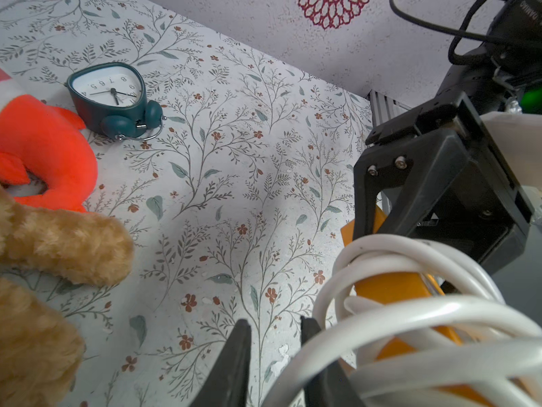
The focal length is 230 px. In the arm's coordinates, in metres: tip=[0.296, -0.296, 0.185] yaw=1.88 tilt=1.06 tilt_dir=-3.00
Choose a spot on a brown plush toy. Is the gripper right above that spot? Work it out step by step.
Brown plush toy: pixel (27, 345)
Going straight down, the gripper lands at: (234, 345)
Gap right in the image ≈ -0.149 m
Gap up in the image ≈ -0.003 m
Image right, in the arm's axes = (cos(yaw), sin(yaw)) = (cos(1.88), sin(1.88)) = (-0.304, 0.953)
Image up, in the arm's axes = (-sin(yaw), cos(yaw)) = (-0.953, -0.304)
Move = gap right × image right + gap up × image up = -0.149 × (-0.304, 0.953) + (-0.003) × (-0.953, -0.304) = (0.048, -0.141) m
New position = tip + move = (0.296, -0.296) + (0.048, -0.141) = (0.344, -0.437) m
Distance to move = √(0.048² + (-0.141)²) = 0.149 m
Lined up (within 0.02 m)? 0.149 ≥ 0.02, so no
